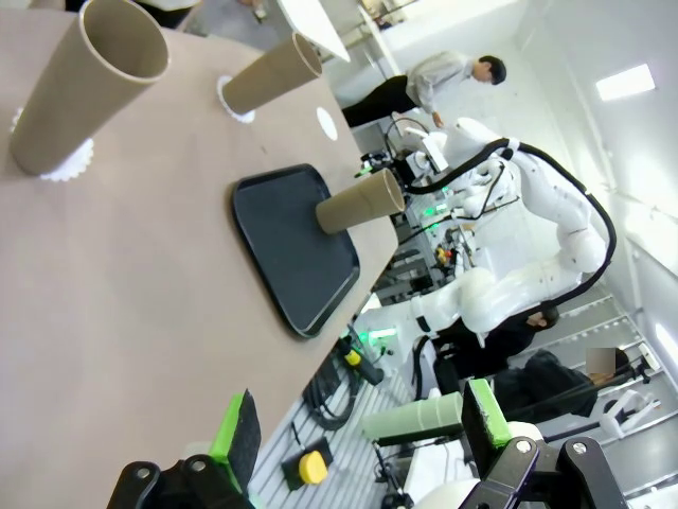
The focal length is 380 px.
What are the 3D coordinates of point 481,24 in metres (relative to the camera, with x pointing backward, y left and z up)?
(-3.418, -1.545, 2.536)

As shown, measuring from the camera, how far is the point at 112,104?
0.229 m

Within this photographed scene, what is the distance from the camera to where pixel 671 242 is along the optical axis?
8.336ft

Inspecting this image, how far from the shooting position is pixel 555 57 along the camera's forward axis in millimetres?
3610

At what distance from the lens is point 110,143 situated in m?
0.363

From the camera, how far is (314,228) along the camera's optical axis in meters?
0.728

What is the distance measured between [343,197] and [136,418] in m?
0.527

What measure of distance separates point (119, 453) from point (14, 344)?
129mm

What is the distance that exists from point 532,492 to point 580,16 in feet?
13.741

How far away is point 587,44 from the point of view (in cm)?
278.3

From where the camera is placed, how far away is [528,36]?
4041mm

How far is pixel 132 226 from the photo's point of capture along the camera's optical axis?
0.368 meters

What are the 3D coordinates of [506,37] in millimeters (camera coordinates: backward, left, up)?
(-4029, -2157, 2847)

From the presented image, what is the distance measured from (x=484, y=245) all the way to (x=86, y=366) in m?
2.736

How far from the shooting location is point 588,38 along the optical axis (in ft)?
8.911

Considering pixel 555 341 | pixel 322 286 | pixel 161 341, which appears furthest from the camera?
pixel 555 341

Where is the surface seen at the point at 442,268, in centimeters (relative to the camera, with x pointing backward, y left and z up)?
(-256.7, -71.0, -5.3)

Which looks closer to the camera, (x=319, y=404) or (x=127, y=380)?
(x=127, y=380)

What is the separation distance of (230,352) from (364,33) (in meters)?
3.898

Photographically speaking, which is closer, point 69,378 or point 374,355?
point 69,378

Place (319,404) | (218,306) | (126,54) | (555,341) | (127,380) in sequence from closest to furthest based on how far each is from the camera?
1. (126,54)
2. (127,380)
3. (218,306)
4. (319,404)
5. (555,341)

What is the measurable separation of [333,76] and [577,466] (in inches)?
168.47

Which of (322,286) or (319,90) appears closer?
(322,286)
